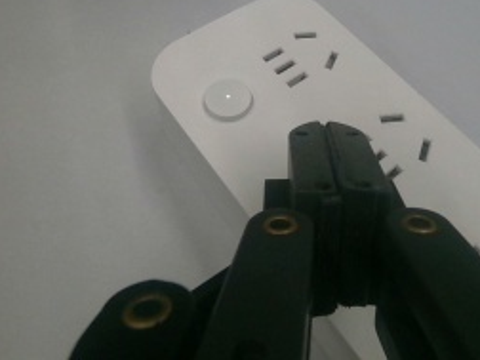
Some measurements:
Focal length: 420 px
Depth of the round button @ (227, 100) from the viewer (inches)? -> 5.1 inches
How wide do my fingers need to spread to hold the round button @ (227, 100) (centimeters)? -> 1.5 centimeters
